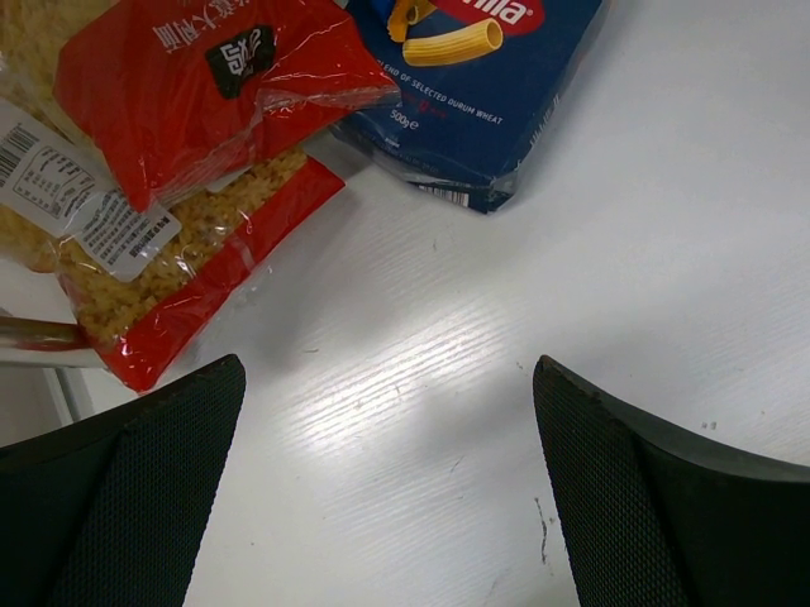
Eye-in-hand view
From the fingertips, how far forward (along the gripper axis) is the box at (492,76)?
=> 0.212 metres
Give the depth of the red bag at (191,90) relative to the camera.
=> 0.232 metres
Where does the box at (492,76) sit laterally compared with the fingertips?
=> 0.056 metres to the right
